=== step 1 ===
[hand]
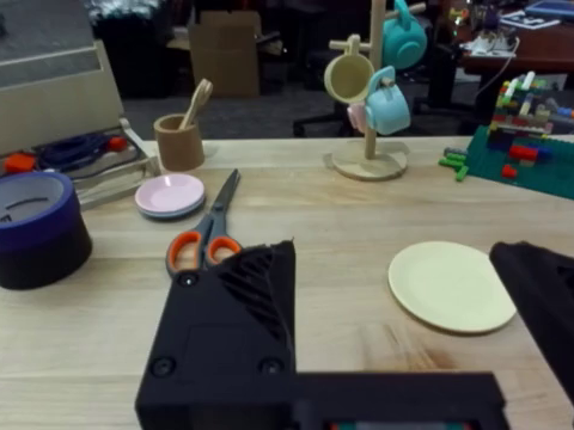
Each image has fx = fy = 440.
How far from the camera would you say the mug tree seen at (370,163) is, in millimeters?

Somewhere near 582 mm.

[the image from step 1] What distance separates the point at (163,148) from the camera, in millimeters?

Maybe 581 mm.

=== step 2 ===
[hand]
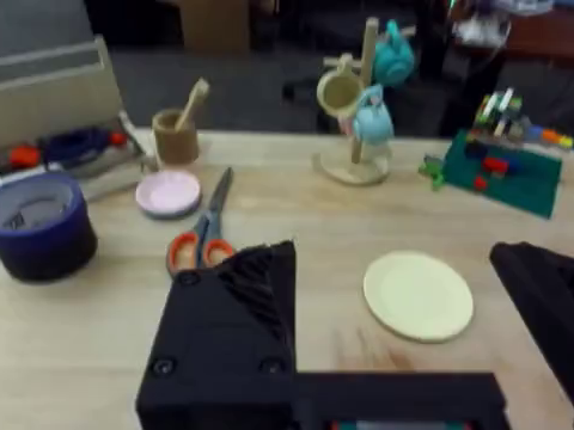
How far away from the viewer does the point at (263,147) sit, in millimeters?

About 675 mm.

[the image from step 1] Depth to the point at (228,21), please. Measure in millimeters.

About 3064 mm from the camera.

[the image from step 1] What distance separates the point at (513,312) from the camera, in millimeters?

369 mm from the camera.

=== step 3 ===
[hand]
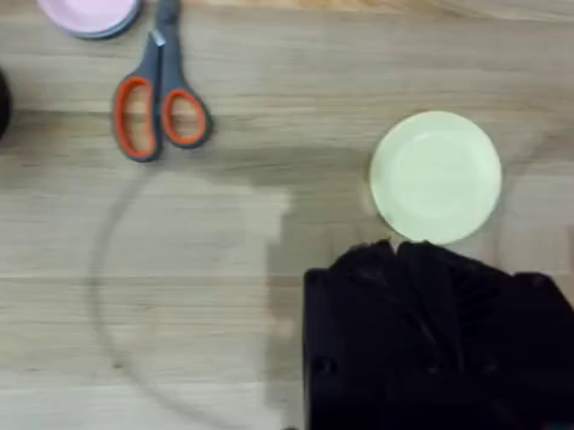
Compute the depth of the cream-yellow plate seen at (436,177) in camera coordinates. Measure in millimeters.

Roughly 380 mm from the viewpoint.

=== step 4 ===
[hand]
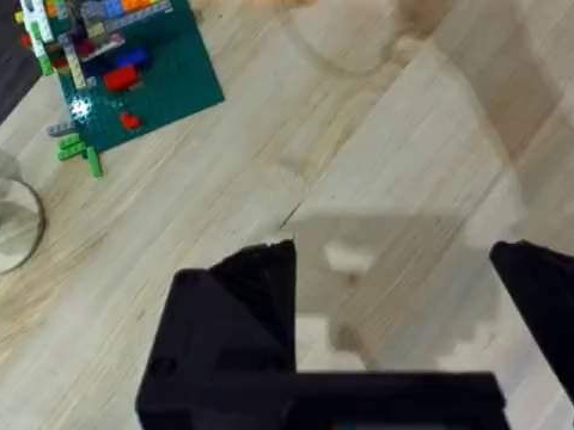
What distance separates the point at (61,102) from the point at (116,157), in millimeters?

I get 93 mm.

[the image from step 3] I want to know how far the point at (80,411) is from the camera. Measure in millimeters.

Looks like 369 mm.

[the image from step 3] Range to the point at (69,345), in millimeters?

That's 369 mm.

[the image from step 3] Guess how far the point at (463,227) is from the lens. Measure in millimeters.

It's about 380 mm away.

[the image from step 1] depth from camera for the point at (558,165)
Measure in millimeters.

576 mm, roughly.

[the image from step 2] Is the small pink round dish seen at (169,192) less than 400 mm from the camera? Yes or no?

no

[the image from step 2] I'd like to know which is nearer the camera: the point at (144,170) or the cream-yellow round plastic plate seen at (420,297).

Looks like the cream-yellow round plastic plate seen at (420,297).

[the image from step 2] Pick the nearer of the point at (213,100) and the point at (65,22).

The point at (213,100) is the nearer one.

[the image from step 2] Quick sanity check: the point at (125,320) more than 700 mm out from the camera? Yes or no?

no

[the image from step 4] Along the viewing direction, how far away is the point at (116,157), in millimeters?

It's about 457 mm away.

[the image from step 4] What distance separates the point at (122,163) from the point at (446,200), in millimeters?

About 326 mm apart.

